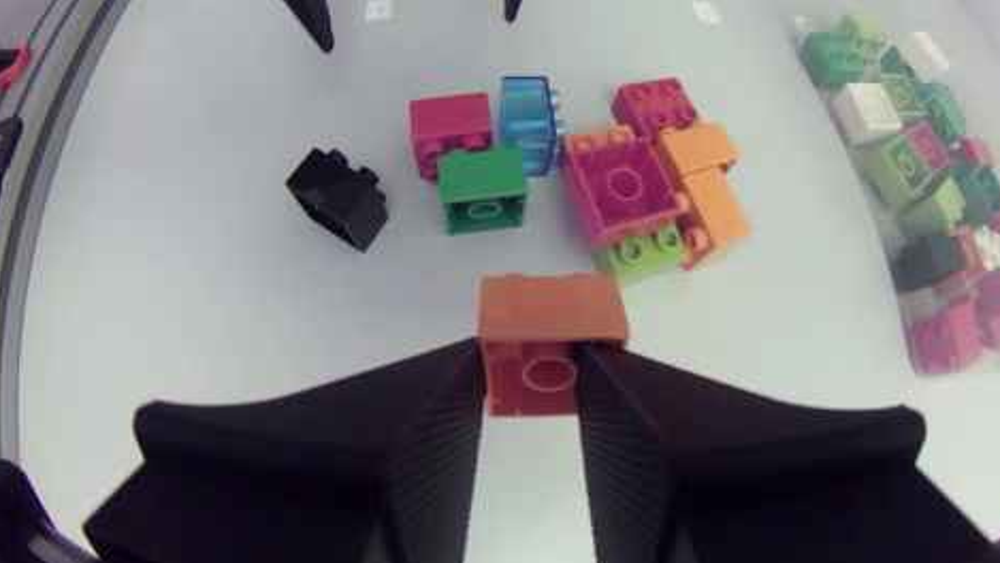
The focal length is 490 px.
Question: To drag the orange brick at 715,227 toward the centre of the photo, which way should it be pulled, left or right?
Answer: Left.

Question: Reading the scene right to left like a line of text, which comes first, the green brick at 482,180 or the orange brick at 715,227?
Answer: The orange brick.

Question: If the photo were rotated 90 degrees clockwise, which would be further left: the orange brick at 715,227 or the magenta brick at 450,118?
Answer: The orange brick.

